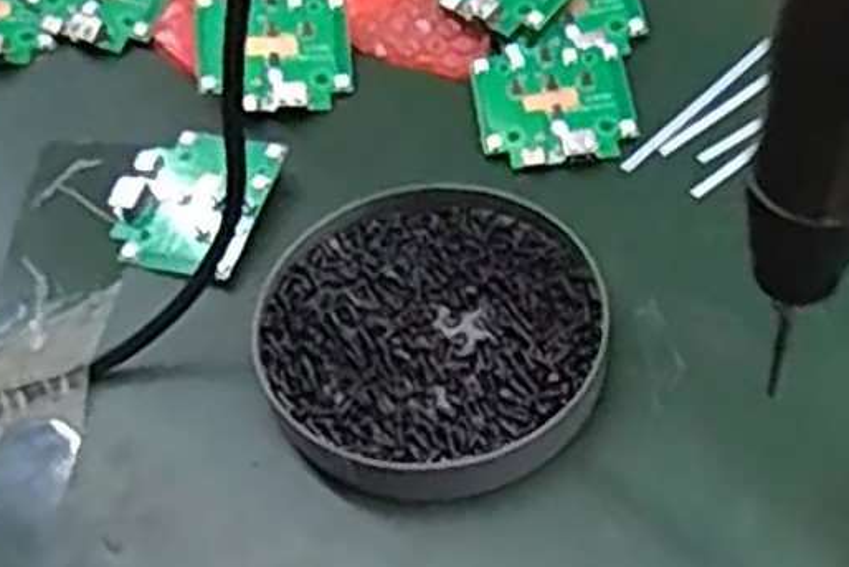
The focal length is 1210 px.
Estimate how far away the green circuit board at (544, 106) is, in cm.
47.0
